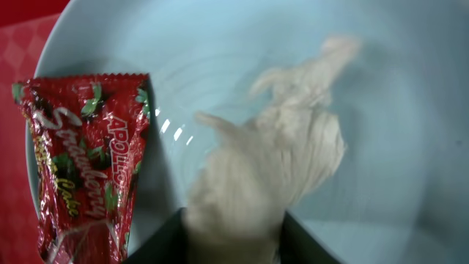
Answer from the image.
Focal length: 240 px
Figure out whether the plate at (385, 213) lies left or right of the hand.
right
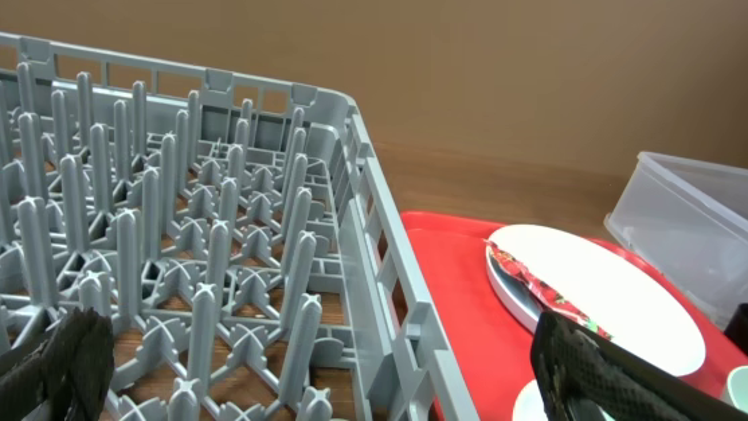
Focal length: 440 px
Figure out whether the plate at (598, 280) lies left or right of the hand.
right
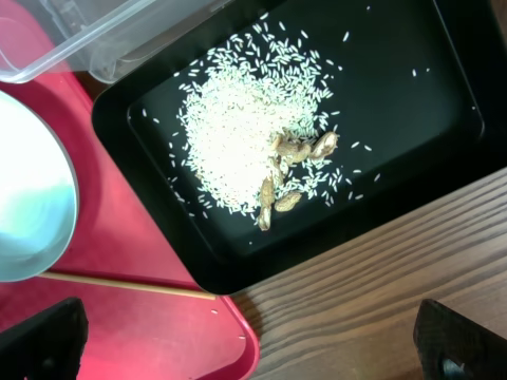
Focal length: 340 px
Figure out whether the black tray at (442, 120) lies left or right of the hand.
right
